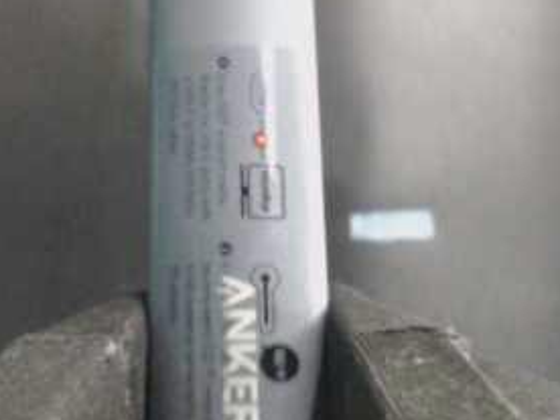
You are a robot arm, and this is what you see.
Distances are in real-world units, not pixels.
From pixel (268, 414) to pixel (366, 281) it is 13.1 cm.
The distance of pixel (410, 248) from pixel (55, 212) is about 7.7 cm.
Along the camera's viewing axis, pixel (37, 169) is 27.9 cm out.
Of pixel (283, 410) and pixel (67, 218), the one in front from the camera's view is pixel (283, 410).
From where the picture was taken, pixel (55, 212) is about 27.7 cm away.
The distance from pixel (37, 169) to pixel (67, 218) is 1.3 cm.
